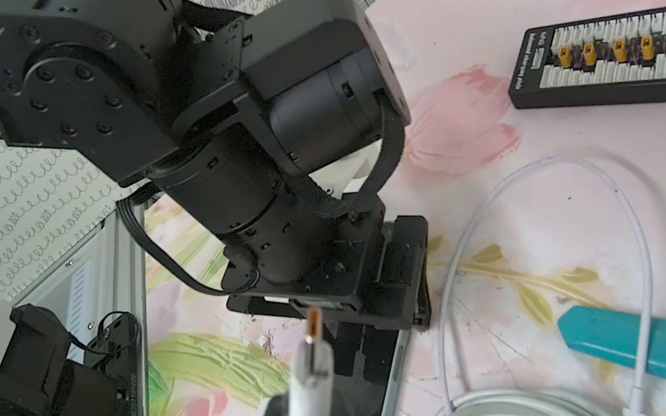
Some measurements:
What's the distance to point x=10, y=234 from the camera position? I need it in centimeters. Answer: The camera is 66 cm from point x=10, y=234.
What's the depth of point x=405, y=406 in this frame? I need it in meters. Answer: Depth: 0.32 m.
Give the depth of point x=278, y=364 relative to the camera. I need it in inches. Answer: I'd estimate 15 in.
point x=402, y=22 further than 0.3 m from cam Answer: yep
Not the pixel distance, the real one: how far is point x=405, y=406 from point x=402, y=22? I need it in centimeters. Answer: About 38 cm.
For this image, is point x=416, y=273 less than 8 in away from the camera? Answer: nope
